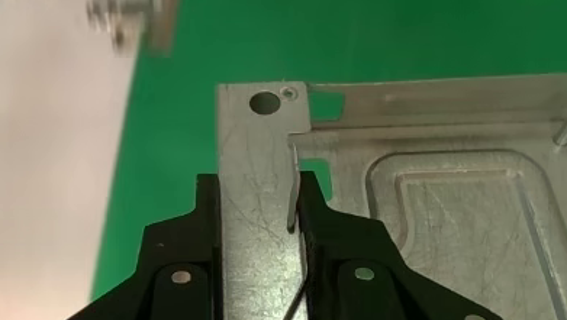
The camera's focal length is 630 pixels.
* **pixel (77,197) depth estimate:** 54.7 cm
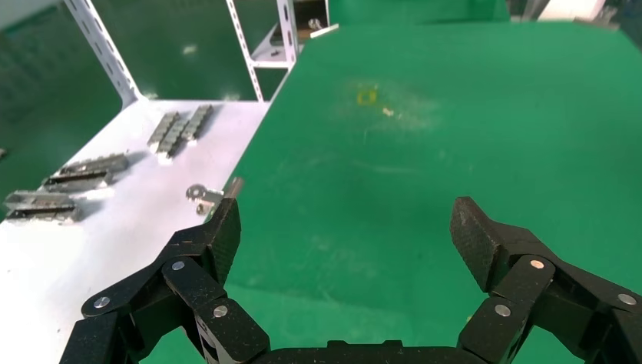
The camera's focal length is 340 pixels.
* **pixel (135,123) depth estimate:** 85.9 cm
